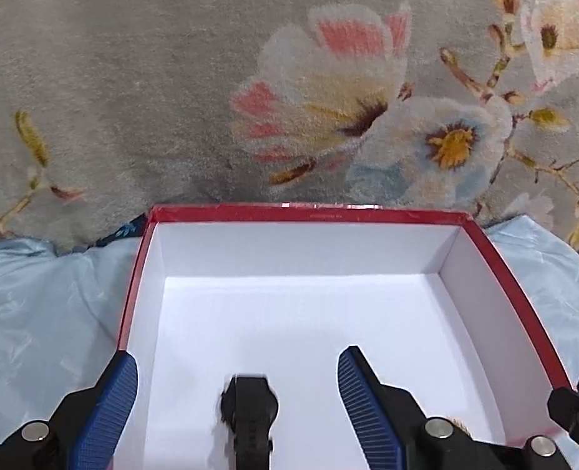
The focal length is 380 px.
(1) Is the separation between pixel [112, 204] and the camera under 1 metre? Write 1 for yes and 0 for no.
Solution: 1
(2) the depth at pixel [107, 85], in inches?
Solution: Around 12.5 inches.
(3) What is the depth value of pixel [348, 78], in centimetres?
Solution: Around 35.4 centimetres.
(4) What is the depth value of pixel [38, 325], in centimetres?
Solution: About 31.2 centimetres.
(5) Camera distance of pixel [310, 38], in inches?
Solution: It's roughly 12.6 inches from the lens.
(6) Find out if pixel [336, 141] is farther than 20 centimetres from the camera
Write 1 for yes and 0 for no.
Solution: 1
